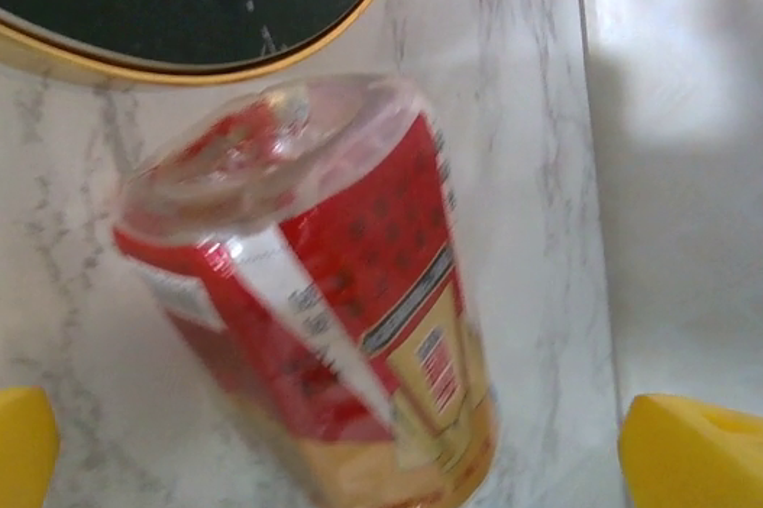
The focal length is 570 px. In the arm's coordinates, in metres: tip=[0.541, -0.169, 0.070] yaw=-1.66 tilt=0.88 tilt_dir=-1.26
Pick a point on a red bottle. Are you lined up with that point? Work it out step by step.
Red bottle: pixel (319, 304)
Spot straight below the gripper: (290, 398)
Gap right in the picture ≈ -0.004 m
Gap up in the picture ≈ 0.021 m
Picture right, in the arm's axes = (cos(yaw), sin(yaw)) = (cos(-1.66), sin(-1.66)) = (-0.089, -0.996)
Picture up, in the arm's axes = (-sin(yaw), cos(yaw)) = (0.996, -0.089)
Move = gap right * picture right + gap up * picture up = -0.004 * (-0.089, -0.996) + 0.021 * (0.996, -0.089) = (0.021, 0.002) m
New position = tip + move = (0.541, -0.169) + (0.021, 0.002) = (0.562, -0.167) m
Distance to move = sqrt(0.021^2 + 0.002^2) = 0.021 m
Lined up (within 0.02 m)? 0.021 >= 0.02, so no
